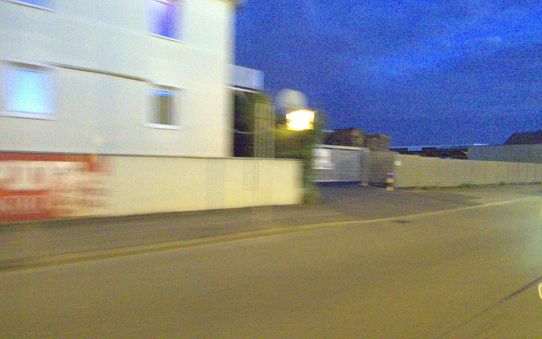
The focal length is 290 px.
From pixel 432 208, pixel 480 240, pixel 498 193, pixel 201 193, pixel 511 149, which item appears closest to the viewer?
pixel 480 240

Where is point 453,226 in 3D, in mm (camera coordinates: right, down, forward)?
(5247, 1561, 8223)

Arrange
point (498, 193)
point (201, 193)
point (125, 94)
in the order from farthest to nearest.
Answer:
point (498, 193)
point (125, 94)
point (201, 193)

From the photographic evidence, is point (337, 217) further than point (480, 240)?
Yes

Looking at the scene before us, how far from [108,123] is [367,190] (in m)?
12.7

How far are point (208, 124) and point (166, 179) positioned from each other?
359cm

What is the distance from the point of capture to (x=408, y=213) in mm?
10246

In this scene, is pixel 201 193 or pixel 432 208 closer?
pixel 201 193

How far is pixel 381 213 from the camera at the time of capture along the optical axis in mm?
10030

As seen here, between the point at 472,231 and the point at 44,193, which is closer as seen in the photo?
the point at 44,193

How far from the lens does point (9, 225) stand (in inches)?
241

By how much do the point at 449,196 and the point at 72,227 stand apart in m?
16.2

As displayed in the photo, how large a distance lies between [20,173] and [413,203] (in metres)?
13.1

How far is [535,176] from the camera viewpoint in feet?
102

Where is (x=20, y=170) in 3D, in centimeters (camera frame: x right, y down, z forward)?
(-530, 3, 619)

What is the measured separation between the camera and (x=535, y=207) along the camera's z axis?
1252cm

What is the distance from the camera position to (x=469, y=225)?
8.23 m

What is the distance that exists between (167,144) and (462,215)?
10.6 m

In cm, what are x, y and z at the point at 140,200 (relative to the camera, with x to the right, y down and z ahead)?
(-337, 77, 753)

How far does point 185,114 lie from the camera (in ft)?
34.2

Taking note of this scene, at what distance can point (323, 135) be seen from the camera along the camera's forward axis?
1031cm

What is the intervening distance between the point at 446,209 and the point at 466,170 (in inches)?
518

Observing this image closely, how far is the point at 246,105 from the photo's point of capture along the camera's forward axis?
11.9m
